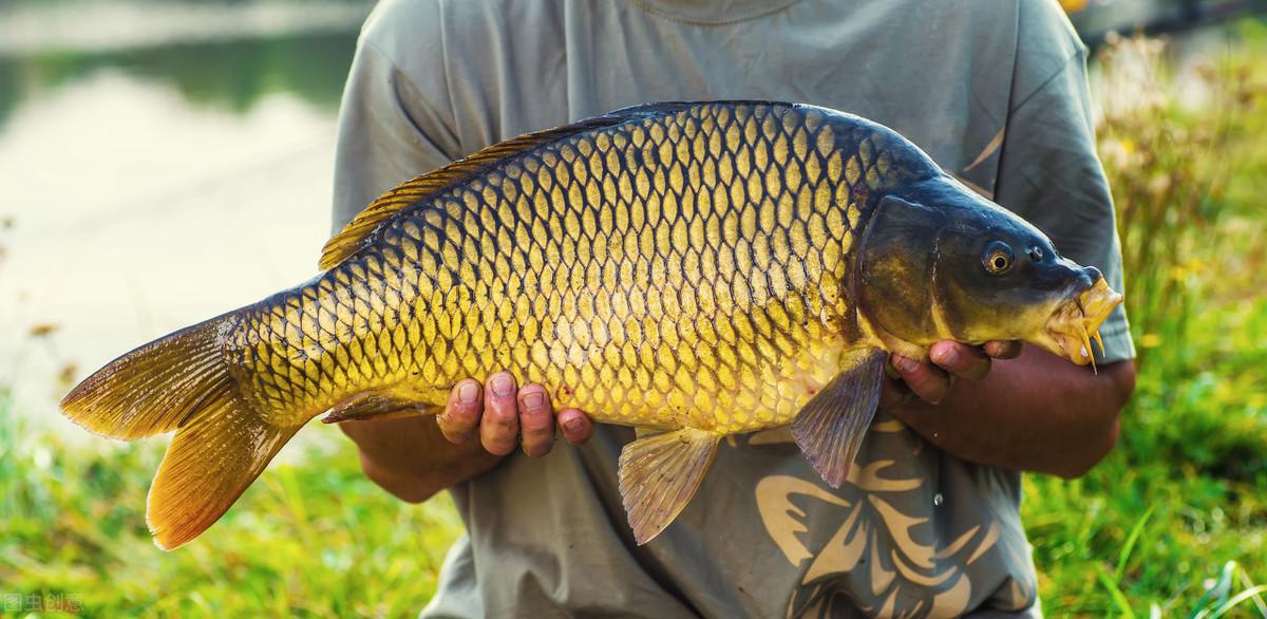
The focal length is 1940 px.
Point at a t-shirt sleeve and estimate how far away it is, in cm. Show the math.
Pixel: (1063, 181)
Endpoints: (1022, 58), (1116, 360)
Size in the image = √((1116 − 1022)² + (360 − 58)²) = 316 px
Physical size ≈ 20.0 cm
Depth = focal length × physical size / size in the image = 1940 × 20.0 / 316 = 122.8 cm
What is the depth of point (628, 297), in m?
1.05
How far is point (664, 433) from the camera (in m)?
1.10
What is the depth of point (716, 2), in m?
1.21
